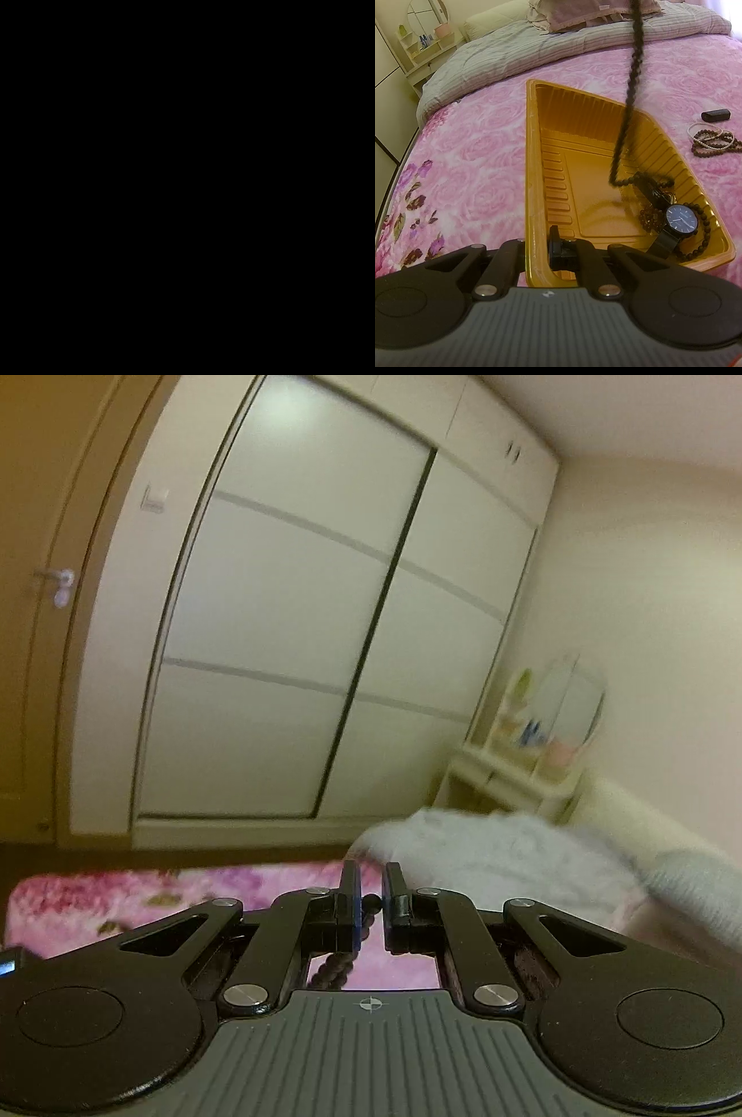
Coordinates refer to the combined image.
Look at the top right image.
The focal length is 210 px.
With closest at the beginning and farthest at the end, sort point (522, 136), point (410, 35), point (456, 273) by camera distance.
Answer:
point (456, 273), point (522, 136), point (410, 35)

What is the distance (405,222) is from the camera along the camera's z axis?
1.145ft

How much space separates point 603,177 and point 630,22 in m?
0.708

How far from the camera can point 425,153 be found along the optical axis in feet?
1.628

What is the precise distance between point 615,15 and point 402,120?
1783 millimetres

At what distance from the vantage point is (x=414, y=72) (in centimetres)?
133.6

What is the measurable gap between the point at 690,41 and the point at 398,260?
114.1 cm

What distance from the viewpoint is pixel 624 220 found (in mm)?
223

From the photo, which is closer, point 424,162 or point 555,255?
point 555,255

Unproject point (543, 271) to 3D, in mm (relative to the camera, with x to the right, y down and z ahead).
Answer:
(-7, 42, 94)

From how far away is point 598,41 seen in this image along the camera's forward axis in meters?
0.593

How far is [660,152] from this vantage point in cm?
26.2

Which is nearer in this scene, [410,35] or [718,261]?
[718,261]

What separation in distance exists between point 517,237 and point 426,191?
0.261 meters

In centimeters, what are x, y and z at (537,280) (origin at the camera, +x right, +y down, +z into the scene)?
(-0.9, 4.5, 9.0)

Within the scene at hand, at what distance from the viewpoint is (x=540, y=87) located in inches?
10.00

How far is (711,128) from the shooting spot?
31.0cm
